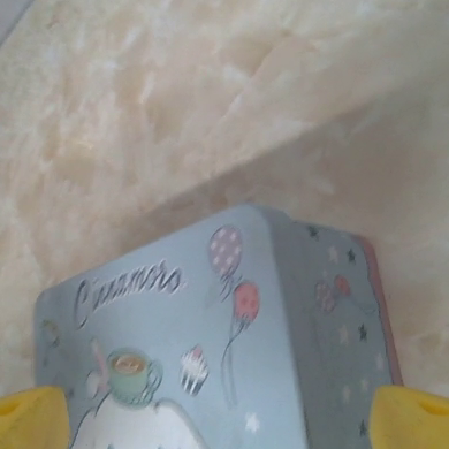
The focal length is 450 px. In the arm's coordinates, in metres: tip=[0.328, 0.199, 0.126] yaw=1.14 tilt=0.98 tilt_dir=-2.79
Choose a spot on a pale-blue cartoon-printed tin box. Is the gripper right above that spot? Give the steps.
Pale-blue cartoon-printed tin box: pixel (220, 358)
Going straight down, the gripper lands at: (437, 364)
Gap right in the image: about -0.042 m
Gap up in the image: about 0.005 m
Image right, in the arm's axes = (cos(yaw), sin(yaw)) = (cos(1.14), sin(1.14)) = (0.418, 0.909)
Image up, in the arm's axes = (-sin(yaw), cos(yaw)) = (-0.909, 0.418)
Move = gap right * image right + gap up * image up = -0.042 * (0.418, 0.909) + 0.005 * (-0.909, 0.418) = (-0.022, -0.036) m
Target = tip + move = (0.328, 0.199) + (-0.022, -0.036) = (0.306, 0.163) m
Distance to move = sqrt((-0.022)^2 + (-0.036)^2) = 0.042 m
Lined up (within 0.02 m)? 0.042 >= 0.02, so no
